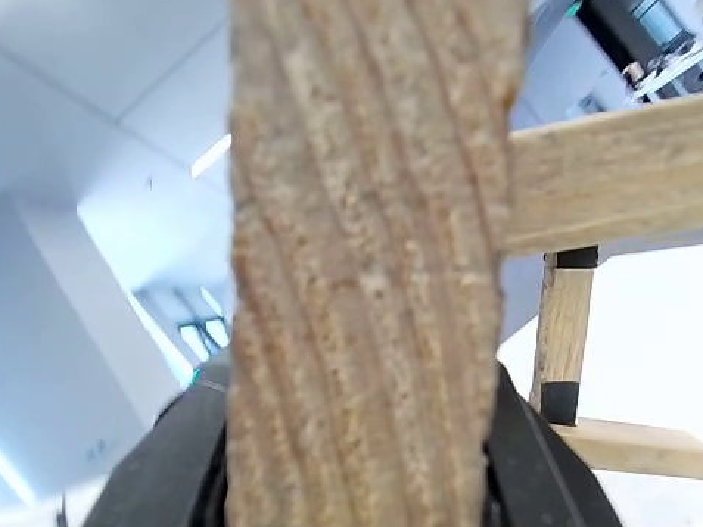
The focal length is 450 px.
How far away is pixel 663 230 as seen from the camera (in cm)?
8.6

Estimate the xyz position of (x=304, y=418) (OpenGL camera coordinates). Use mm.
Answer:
(-6, -21, -59)

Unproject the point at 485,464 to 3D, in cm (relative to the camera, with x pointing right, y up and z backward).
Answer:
(1.9, -2.8, -6.0)

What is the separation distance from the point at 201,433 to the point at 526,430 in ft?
0.160

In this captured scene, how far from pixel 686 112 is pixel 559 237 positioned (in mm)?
31

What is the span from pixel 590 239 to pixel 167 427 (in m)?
0.082

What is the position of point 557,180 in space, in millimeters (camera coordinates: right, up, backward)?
(39, 16, -86)

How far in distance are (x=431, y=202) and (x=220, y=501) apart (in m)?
0.050

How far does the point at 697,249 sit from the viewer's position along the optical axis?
2.013 ft

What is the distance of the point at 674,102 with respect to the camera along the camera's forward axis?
0.277 ft

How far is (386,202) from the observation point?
0.061 metres

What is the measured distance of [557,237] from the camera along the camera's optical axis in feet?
0.284

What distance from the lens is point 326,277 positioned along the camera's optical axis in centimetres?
6.1

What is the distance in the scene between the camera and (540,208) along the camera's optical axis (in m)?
0.087

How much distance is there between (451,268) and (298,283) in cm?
2.1

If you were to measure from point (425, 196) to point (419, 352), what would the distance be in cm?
2.1

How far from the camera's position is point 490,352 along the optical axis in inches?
2.38

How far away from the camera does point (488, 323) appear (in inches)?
2.39
